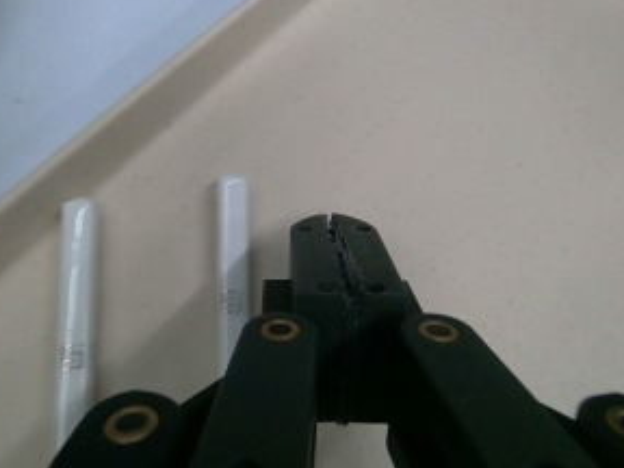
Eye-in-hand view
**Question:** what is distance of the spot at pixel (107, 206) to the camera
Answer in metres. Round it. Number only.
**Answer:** 0.11

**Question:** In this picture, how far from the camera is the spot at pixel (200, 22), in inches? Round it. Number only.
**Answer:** 6

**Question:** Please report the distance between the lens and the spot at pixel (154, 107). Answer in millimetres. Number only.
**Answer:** 118

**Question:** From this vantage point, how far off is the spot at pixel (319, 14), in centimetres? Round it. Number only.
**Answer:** 15

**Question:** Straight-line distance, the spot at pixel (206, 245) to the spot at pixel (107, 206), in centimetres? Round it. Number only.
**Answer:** 3

